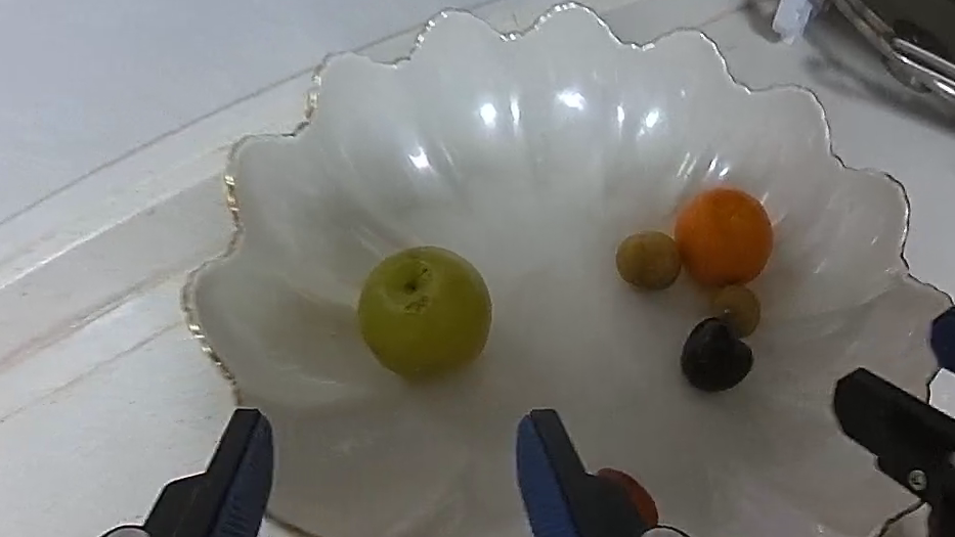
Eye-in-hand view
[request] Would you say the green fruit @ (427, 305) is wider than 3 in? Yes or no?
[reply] No
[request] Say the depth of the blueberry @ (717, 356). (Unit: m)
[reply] Approx. 0.215 m
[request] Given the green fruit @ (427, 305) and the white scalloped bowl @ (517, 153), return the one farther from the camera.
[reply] The white scalloped bowl
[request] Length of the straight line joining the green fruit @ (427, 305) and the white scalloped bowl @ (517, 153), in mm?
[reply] Approx. 118 mm
